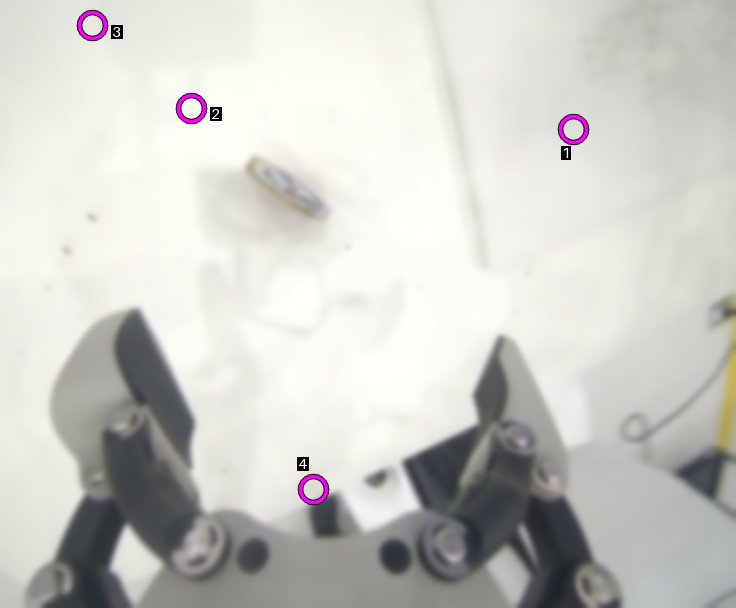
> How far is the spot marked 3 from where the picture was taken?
approx. 5.6 inches
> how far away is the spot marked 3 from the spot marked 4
approx. 12.8 inches
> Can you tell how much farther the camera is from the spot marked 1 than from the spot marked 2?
approx. 2.4 inches
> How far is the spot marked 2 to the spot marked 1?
approx. 9.0 inches
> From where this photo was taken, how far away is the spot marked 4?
approx. 10.6 inches
